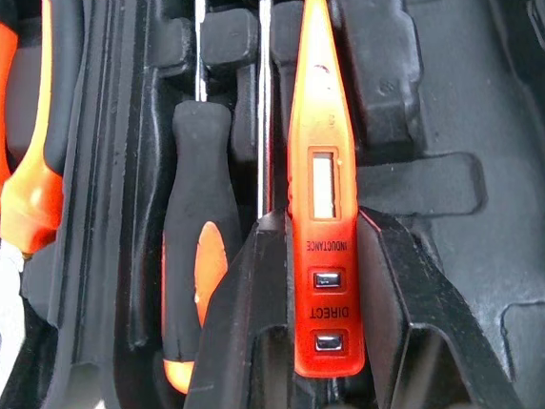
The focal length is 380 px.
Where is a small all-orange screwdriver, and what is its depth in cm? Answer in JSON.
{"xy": [323, 204], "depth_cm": 9.0}
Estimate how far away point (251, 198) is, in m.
0.115
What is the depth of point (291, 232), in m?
0.084
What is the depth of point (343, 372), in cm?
8.7
